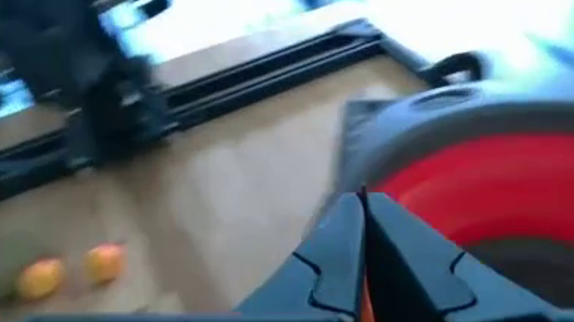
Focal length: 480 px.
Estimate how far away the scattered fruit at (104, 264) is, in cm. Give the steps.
Real span ≈ 3.5 cm
Edge pixels: (104, 243), (104, 282)
Span in the image = 282 - 243 = 39 px
Depth = focal length * real span / span in the image = 480 * 3.5 / 39 = 43.1 cm
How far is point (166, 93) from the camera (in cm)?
63.9
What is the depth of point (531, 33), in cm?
222.5
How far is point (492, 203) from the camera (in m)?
0.25
